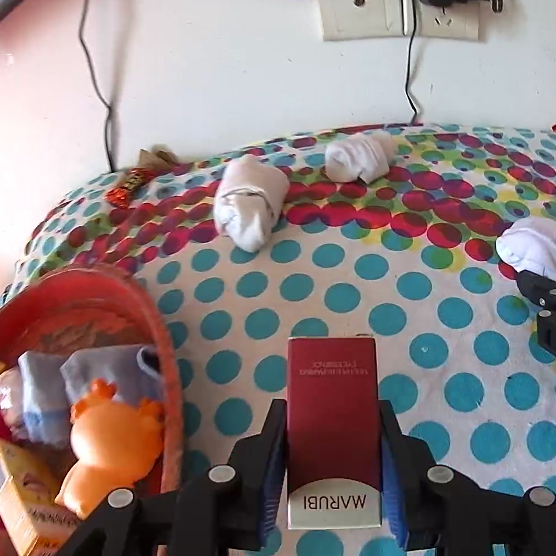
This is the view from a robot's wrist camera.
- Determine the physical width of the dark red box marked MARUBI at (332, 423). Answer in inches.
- 1.1 in or so.
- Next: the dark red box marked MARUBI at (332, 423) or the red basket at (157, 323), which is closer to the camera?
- It looks like the dark red box marked MARUBI is nearer.
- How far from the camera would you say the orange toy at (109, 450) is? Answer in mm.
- Somewhere near 134 mm.
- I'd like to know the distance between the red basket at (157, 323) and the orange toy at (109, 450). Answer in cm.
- Straight line: 8.2 cm.
